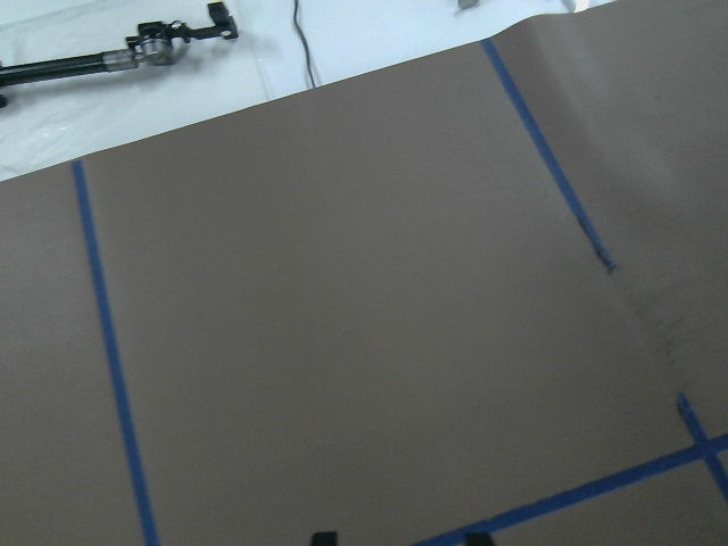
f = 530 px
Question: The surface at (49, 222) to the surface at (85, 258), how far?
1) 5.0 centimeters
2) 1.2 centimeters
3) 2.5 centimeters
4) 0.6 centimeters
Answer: 1) 5.0 centimeters

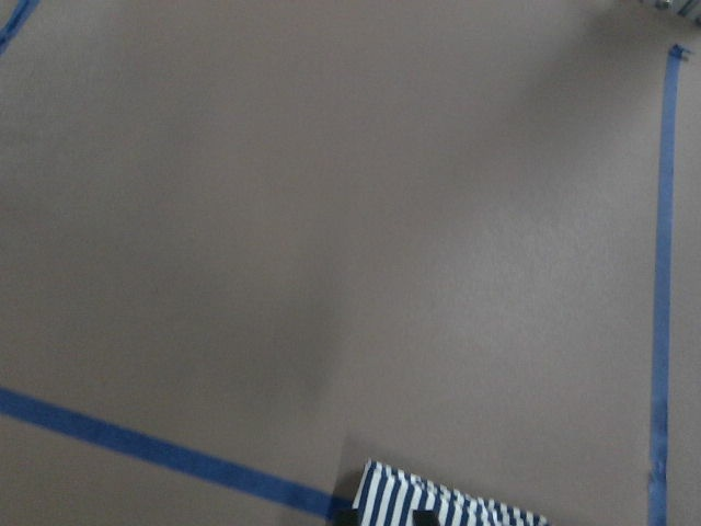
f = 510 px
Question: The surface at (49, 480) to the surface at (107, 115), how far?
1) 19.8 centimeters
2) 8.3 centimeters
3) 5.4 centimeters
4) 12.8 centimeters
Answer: 1) 19.8 centimeters

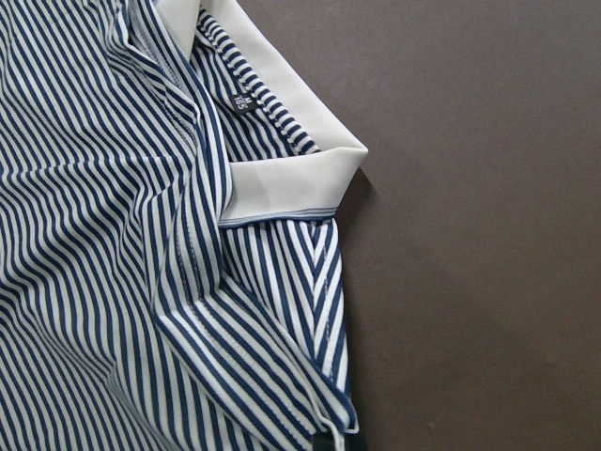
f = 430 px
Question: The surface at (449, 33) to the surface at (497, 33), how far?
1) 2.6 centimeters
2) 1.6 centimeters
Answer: 1) 2.6 centimeters

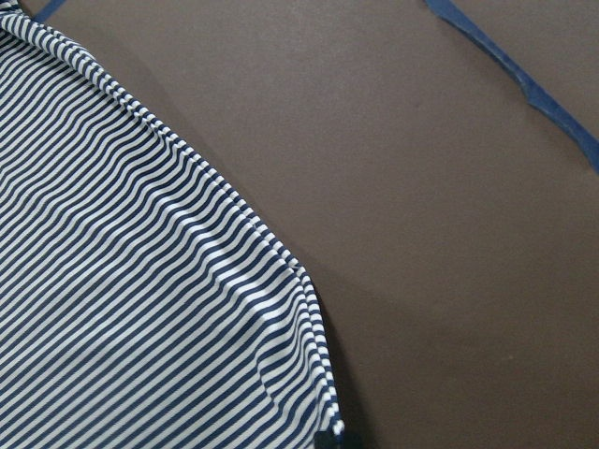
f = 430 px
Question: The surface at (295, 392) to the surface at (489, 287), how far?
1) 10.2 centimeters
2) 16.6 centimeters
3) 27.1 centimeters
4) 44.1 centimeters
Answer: 1) 10.2 centimeters

